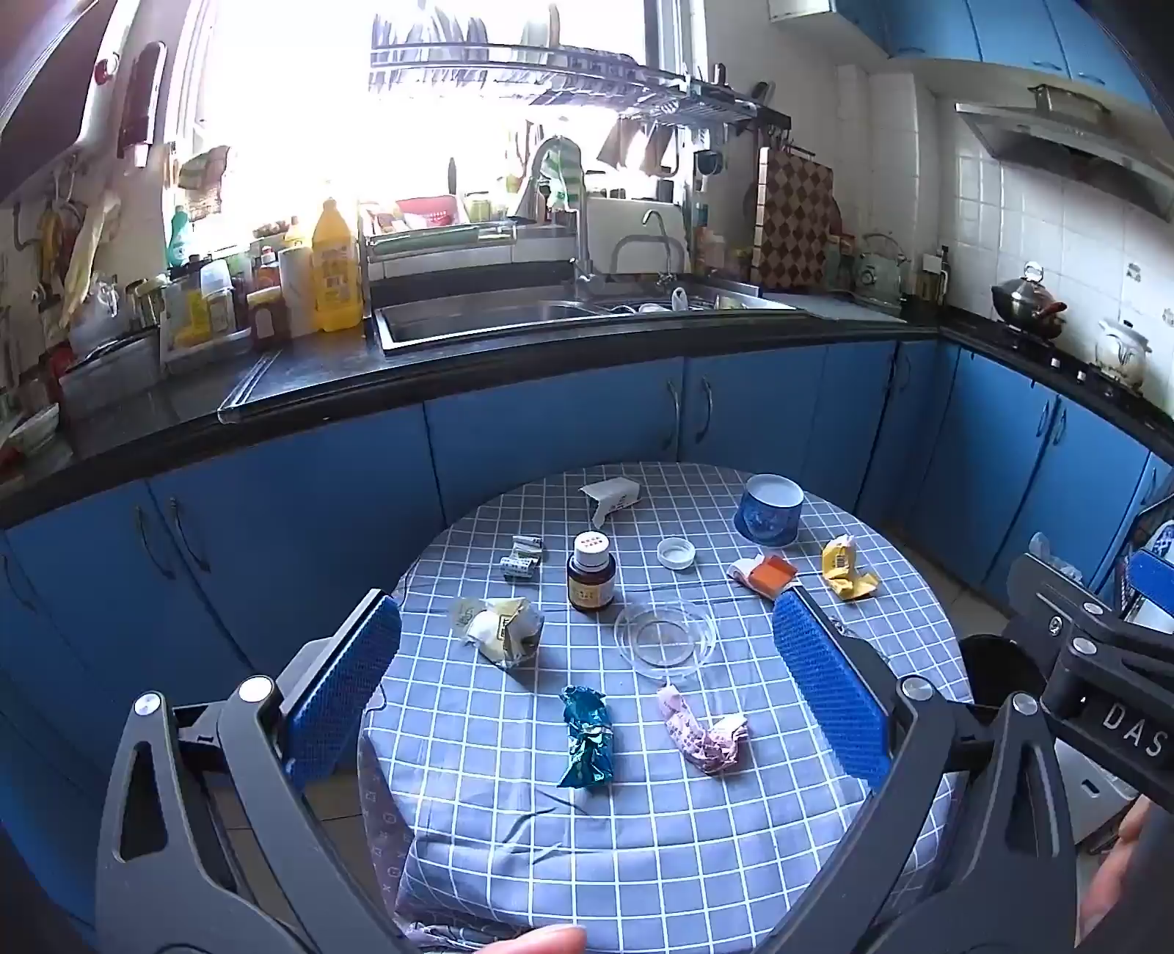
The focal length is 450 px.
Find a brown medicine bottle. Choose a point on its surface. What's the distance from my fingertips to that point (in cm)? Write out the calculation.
Where the fingertips would meet: pixel (584, 591), depth ≈ 13.1 cm
Brown medicine bottle: pixel (591, 573), depth ≈ 38.1 cm
Ahead = object depth - fingertip depth = 38.1 - 13.1 = 25.0 cm
Right of the fingertips ≈ 0.6 cm
Down from the fingertips ≈ 5.1 cm
Straight-line distance = √(ahead² + right² + down²) = √(25.0² + 0.6² + 5.1²) = 25.5 cm
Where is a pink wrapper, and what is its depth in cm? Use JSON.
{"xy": [701, 734], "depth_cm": 26.6}
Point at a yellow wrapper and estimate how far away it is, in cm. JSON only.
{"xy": [843, 568], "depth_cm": 41.6}
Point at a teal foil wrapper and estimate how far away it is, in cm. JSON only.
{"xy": [587, 737], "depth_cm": 26.7}
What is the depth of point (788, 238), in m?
1.081
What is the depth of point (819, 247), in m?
1.139
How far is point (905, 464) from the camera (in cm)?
125.0
